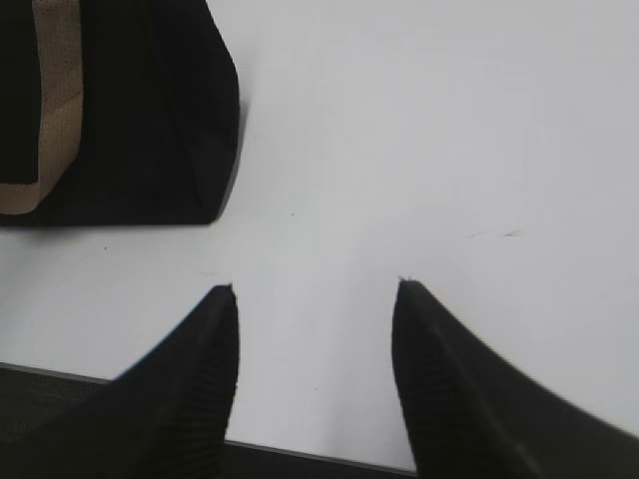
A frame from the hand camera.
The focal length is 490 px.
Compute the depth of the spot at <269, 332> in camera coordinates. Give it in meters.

The camera sees the spot at <269, 332> at a depth of 0.363 m.

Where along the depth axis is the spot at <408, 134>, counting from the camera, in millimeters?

From where the picture was taken, the spot at <408, 134> is about 454 mm away.

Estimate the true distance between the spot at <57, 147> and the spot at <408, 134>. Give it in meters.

A string stretched from the spot at <57, 147> to the spot at <408, 134> would measure 0.291 m.

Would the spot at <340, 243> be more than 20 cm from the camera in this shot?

yep

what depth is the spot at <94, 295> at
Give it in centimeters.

The camera is separated from the spot at <94, 295> by 39.1 cm.

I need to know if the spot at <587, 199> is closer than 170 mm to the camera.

nope

